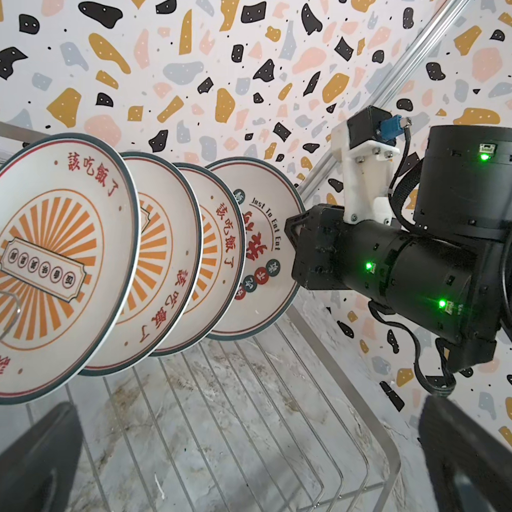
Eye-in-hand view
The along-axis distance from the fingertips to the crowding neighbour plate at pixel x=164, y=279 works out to 7 inches.
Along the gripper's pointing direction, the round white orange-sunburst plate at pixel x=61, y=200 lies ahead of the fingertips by 7 inches.
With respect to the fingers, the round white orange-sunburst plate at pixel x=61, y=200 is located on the left.
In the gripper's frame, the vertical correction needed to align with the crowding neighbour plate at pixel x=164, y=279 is 3 inches down.
